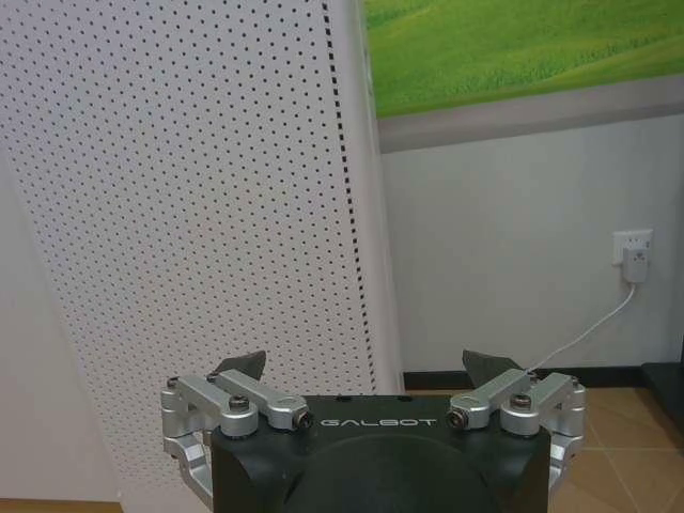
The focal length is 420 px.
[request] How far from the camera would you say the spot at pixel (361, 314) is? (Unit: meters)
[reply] approx. 0.604 meters
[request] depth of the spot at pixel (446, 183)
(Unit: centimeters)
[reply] approx. 103.6 centimeters
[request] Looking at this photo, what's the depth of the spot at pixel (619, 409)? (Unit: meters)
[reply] approx. 1.036 meters
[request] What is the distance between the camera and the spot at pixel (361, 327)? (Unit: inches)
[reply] approx. 24.0 inches
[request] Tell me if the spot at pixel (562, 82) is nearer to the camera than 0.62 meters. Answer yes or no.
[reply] no
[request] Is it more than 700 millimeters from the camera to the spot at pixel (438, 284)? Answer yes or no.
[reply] yes
